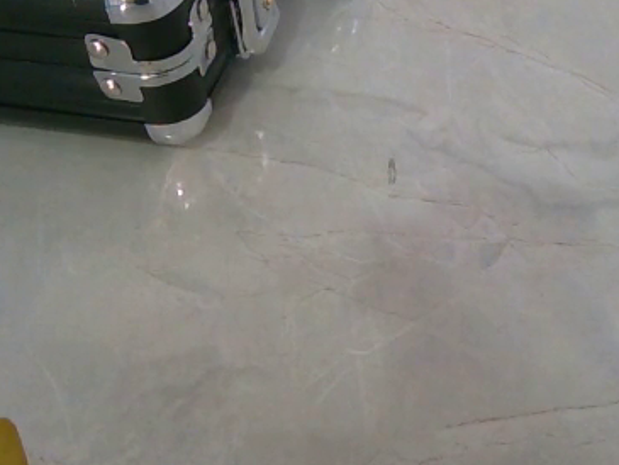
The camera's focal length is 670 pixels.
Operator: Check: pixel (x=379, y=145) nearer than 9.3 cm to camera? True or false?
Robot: false
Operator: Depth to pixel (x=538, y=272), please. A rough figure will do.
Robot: 18 cm
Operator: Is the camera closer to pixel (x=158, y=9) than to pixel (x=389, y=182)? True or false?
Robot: true
